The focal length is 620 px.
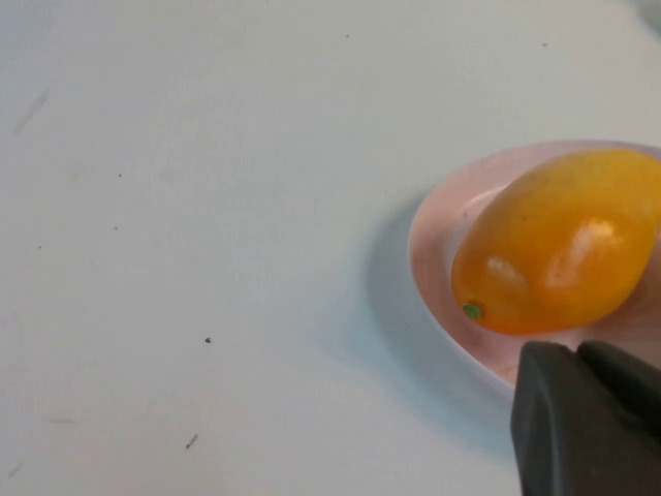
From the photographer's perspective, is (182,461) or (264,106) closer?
(182,461)

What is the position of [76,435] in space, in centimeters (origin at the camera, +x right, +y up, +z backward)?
(-10.2, -7.3, -25.8)

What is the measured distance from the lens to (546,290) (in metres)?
0.238

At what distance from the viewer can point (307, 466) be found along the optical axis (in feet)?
0.783

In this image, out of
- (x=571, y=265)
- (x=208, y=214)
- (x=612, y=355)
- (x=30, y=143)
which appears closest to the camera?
(x=612, y=355)

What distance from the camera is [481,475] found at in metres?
0.230

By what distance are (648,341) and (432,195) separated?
0.123m

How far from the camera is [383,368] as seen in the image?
27.0 centimetres

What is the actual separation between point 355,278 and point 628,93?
0.816 feet

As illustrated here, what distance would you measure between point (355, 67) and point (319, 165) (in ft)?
0.435

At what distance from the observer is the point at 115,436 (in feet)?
0.839

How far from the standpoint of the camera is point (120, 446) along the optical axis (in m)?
0.252

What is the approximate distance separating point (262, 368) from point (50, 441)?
9.0 centimetres

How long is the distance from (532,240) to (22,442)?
0.221 m

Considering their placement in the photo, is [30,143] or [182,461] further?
[30,143]

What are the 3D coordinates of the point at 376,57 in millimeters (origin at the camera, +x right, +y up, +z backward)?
(39, 156, -491)

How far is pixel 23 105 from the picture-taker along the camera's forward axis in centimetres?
47.1

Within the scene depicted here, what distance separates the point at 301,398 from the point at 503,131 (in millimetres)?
233

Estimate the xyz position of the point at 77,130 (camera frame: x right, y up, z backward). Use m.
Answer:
(-0.173, 0.088, -0.438)

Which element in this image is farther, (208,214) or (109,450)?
(208,214)

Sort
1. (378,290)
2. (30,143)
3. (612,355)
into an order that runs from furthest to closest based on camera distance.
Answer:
1. (30,143)
2. (378,290)
3. (612,355)

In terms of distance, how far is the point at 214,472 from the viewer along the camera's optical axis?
24.0 cm

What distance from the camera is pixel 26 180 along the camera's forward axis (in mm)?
398
